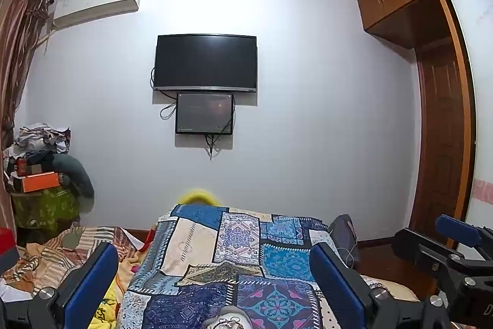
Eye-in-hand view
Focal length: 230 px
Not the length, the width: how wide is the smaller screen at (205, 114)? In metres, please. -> 0.403m
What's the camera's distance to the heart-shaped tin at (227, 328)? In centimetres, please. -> 36.8cm
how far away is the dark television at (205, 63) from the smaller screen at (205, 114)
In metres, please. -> 0.367m
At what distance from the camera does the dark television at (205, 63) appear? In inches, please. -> 57.5in
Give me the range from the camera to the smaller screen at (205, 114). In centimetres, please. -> 151.7cm
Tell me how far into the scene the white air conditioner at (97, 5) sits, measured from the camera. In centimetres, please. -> 128.0cm
